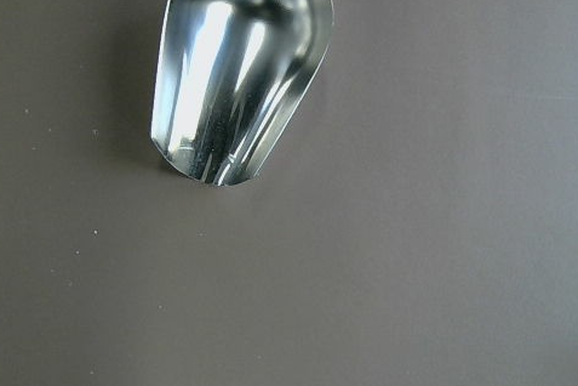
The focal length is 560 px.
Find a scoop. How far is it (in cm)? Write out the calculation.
Pixel: (249, 18)
Edges: (162, 43), (314, 73)
Span in the image = √((314 - 162)² + (73 - 43)²) = 155 px
Physical span ≈ 9.3 cm
Depth = focal length × physical span / span in the image = 560 × 9.3 / 155 = 33.6 cm
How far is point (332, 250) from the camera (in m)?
0.36
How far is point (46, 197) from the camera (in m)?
0.35
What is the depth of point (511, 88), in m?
0.38
